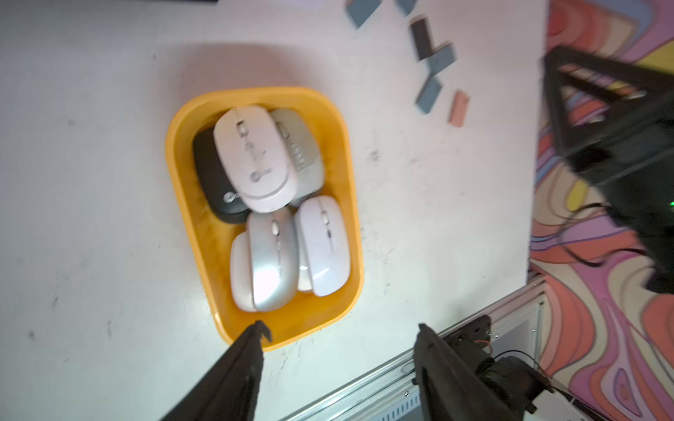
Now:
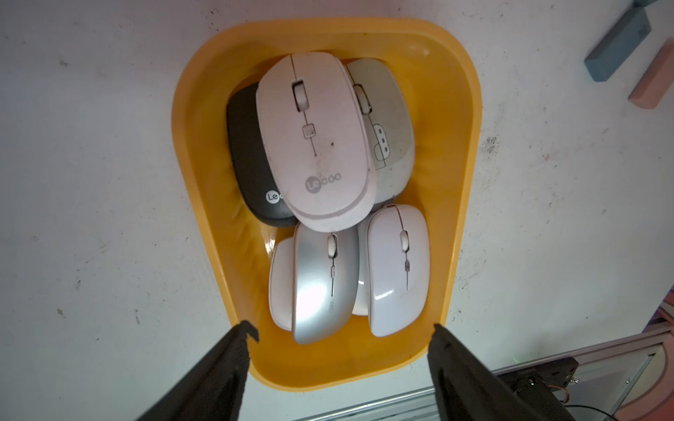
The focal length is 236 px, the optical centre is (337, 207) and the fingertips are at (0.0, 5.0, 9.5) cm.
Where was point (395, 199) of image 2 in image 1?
[316, 193]
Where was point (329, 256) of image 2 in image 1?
[273, 234]
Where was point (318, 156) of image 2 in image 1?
[256, 160]
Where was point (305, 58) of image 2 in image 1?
[244, 109]
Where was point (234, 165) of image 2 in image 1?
[200, 178]
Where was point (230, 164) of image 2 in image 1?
[197, 178]
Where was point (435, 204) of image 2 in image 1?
[342, 193]
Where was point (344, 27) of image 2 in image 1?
[263, 91]
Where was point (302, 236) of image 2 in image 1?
[252, 224]
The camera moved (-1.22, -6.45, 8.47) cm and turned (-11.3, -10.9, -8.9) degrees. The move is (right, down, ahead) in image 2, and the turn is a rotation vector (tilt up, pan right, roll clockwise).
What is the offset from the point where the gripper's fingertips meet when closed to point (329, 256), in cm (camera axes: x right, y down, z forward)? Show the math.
Same point in image 1: (273, 234)
Lens distortion: small
Corrected for the turn = (273, 234) rotated by (11.3, 10.9, 8.9) degrees = (320, 181)
Parallax in y = 181 − 256 = -75 px
Pixels from centre = 181 − 207 = -26 px
Depth = (focal length × move down − pixels from centre × move ahead) ÷ parallax = (236 × (-6.45) − (-26) × 8.47) ÷ (-75) = (-1522.2 − (-220.22)) ÷ (-75) = -1301.98 ÷ (-75) = 17.4 cm
Right of the camera ≈ -0.6 cm
Down from the camera ≈ 3.4 cm
From the fingertips = (right, down, depth) − fingertips = (-0.6, 3.4, 17.4) − (0.0, 5.0, 9.5) = (-0.6, -1.6, 7.9) cm
Between the fingers? no
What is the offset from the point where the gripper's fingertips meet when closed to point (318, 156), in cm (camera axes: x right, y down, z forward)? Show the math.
Same point in image 1: (256, 160)
Lens distortion: small
Corrected for the turn = (256, 160) rotated by (11.3, 10.9, 8.9) degrees = (312, 103)
Parallax in y = 103 − 156 = -53 px
Pixels from centre = 103 − 207 = -104 px
Depth = (focal length × move down − pixels from centre × move ahead) ÷ parallax = (236 × (-6.45) − (-104) × 8.47) ÷ (-53) = (-1522.2 − (-880.88)) ÷ (-53) = -641.32 ÷ (-53) = 12.1 cm
Right of the camera ≈ -1.0 cm
Down from the camera ≈ -2.4 cm
From the fingertips = (right, down, depth) − fingertips = (-1.0, -2.4, 12.1) − (0.0, 5.0, 9.5) = (-1.0, -7.4, 2.6) cm
Between the fingers? no
